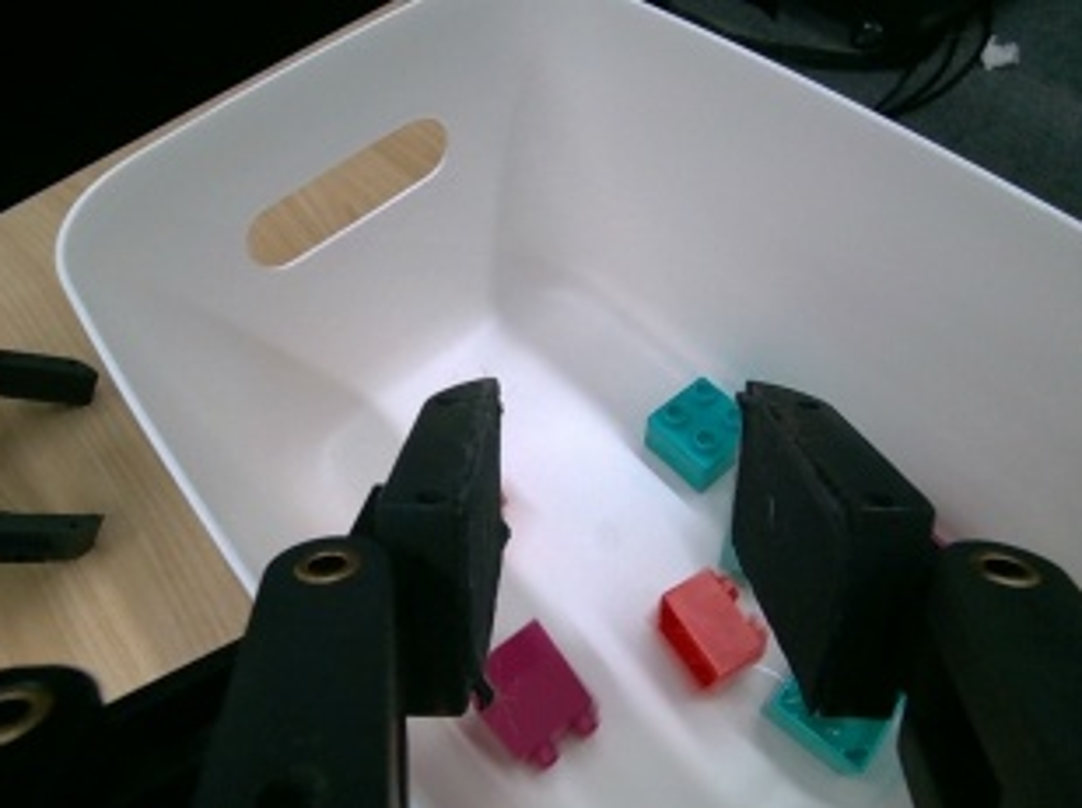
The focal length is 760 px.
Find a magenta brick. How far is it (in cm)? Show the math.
Position in the image: (541, 694)
Endpoints: (488, 730), (574, 669)
Size in the image = √((574 − 488)² + (730 − 669)²) = 105 px
True size ≈ 3.3 cm
Depth = focal length × true size ÷ size in the image = 760 × 3.3 ÷ 105 = 23.9 cm
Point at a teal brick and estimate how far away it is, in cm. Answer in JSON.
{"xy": [698, 431], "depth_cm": 28.6}
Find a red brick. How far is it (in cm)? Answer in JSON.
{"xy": [712, 627], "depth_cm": 25.1}
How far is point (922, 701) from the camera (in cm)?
7.1
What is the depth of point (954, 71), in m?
1.383
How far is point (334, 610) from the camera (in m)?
0.065
